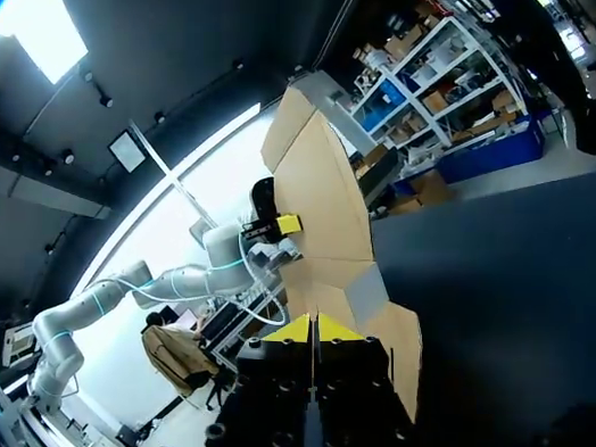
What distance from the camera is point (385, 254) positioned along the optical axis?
1.906 feet

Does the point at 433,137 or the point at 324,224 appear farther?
the point at 433,137

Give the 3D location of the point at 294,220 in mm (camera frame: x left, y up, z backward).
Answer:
(5, 5, -323)

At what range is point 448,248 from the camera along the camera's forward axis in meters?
0.379

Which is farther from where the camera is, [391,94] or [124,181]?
[124,181]

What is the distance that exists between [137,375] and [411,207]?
4.392 m

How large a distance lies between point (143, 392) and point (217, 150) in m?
4.148

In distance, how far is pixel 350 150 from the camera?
357.6 cm

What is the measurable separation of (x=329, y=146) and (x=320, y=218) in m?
0.090

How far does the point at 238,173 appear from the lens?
347.0 centimetres

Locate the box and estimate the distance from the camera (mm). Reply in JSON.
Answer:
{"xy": [319, 198], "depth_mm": 249}

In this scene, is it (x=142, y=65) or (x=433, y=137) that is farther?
(x=433, y=137)

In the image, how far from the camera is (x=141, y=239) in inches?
119.98

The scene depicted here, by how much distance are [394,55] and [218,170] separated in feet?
9.301

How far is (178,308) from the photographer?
3022 millimetres

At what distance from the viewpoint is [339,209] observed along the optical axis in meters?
0.217

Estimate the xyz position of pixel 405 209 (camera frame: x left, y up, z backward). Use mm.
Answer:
(-867, 116, -1803)

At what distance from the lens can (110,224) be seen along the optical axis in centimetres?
293.1
